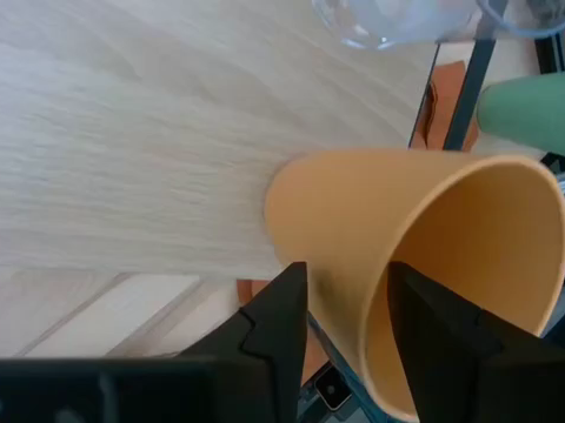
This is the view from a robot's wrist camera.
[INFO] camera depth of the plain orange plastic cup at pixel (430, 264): 5.9 inches
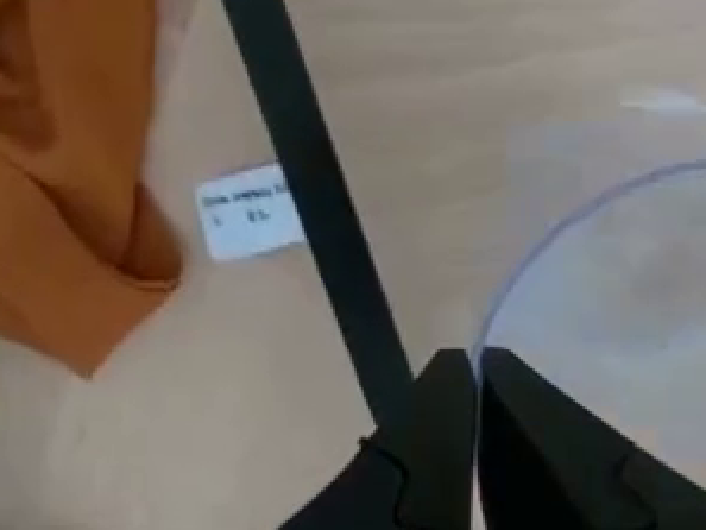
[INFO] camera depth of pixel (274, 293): 13.5 inches
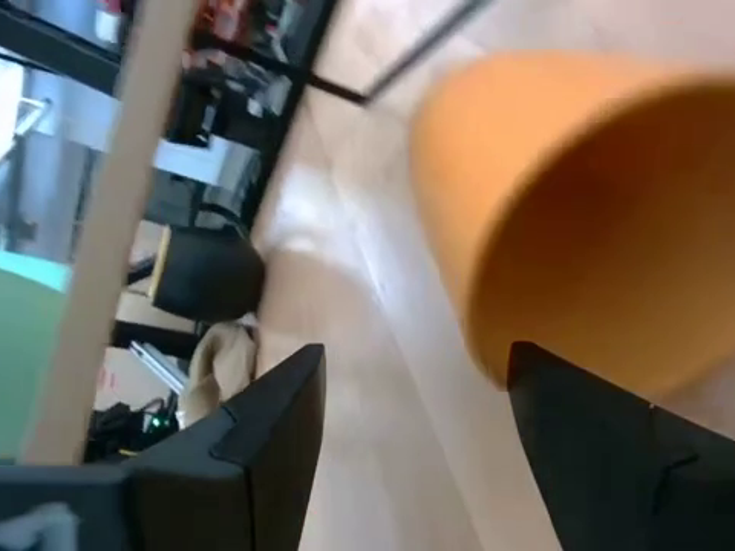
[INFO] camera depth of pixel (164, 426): 36.0 inches
